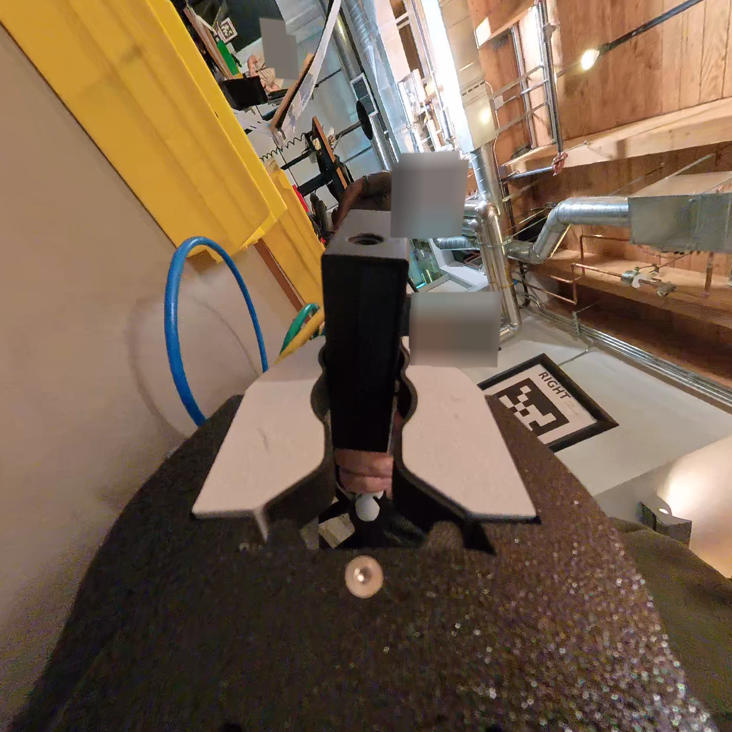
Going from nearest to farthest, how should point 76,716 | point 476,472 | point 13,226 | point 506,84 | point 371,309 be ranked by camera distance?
point 76,716 < point 476,472 < point 371,309 < point 13,226 < point 506,84

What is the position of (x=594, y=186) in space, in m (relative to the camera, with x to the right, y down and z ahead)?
(2.309, -1.816, 3.103)

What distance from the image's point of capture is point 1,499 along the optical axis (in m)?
0.104

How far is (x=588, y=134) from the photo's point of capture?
2876 mm

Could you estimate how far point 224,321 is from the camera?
0.325 m

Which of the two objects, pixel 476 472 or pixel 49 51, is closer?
pixel 476 472

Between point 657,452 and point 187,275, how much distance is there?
3.251m

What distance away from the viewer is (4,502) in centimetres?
10.4

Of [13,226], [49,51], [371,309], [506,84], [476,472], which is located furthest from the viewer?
[506,84]

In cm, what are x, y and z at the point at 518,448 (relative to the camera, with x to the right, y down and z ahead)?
(3.8, 2.0, 7.6)

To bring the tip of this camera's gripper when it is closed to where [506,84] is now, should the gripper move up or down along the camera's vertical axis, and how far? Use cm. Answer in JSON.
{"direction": "up", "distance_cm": 308.7}

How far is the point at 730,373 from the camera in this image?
2.477m

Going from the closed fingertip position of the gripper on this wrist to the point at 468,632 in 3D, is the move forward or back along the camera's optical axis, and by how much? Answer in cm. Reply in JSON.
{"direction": "back", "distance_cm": 10.0}

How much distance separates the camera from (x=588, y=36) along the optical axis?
8.108 ft

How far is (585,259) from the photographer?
3.478 metres

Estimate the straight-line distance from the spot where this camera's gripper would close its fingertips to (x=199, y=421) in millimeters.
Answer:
105

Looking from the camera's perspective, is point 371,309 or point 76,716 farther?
point 371,309

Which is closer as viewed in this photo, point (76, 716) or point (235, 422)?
point (76, 716)

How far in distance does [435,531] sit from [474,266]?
5.385m

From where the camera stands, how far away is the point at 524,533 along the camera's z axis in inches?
2.31

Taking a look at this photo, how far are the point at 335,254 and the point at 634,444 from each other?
328.5 centimetres

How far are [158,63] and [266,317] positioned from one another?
0.914ft

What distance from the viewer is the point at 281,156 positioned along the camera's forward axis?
4814 mm

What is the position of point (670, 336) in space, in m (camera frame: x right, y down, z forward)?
(2.968, -0.292, 2.994)

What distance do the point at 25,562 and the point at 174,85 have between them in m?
0.324

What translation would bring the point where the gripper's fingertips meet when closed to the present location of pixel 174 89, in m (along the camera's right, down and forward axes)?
(-0.152, -0.210, 0.102)
